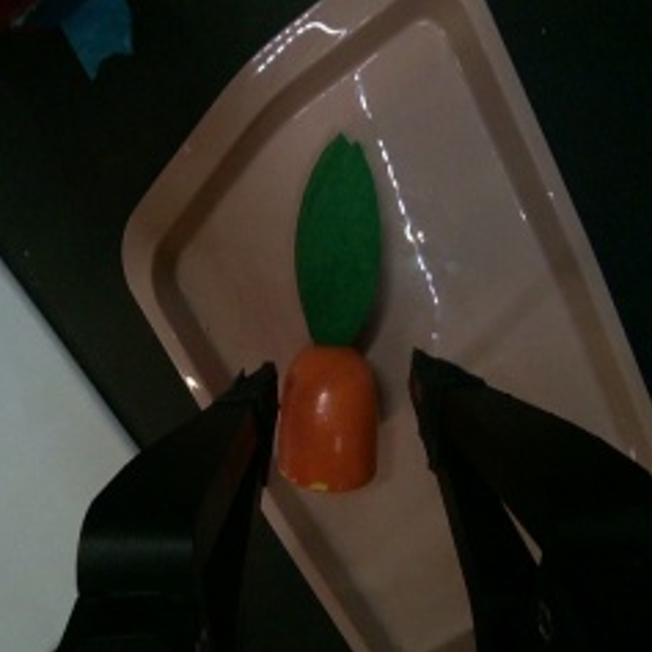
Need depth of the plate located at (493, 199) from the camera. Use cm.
approximately 16.7 cm
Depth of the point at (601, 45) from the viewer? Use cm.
approximately 15.9 cm
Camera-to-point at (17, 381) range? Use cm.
approximately 18.1 cm
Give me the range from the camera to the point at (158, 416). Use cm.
approximately 18.5 cm
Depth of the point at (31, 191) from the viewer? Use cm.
approximately 16.9 cm
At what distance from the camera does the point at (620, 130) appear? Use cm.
approximately 16.4 cm
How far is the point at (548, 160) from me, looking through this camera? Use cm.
approximately 15.9 cm
